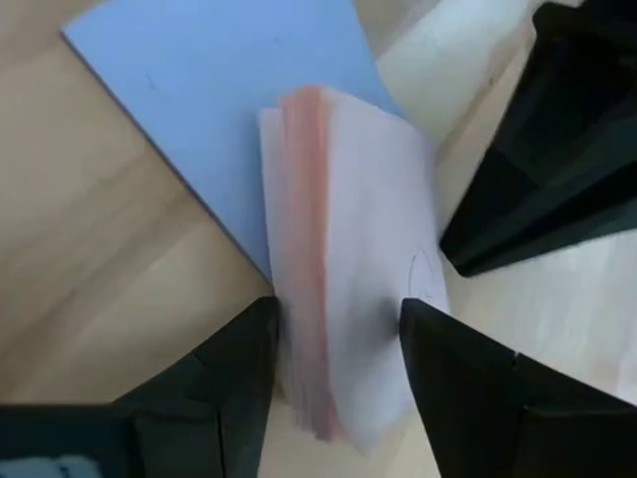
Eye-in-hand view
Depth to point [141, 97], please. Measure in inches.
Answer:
3.2 inches
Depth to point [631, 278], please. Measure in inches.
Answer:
10.5 inches
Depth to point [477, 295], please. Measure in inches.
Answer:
6.1 inches
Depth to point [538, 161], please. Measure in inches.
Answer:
4.6 inches
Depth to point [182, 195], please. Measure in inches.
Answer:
3.4 inches
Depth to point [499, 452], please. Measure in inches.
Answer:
2.6 inches
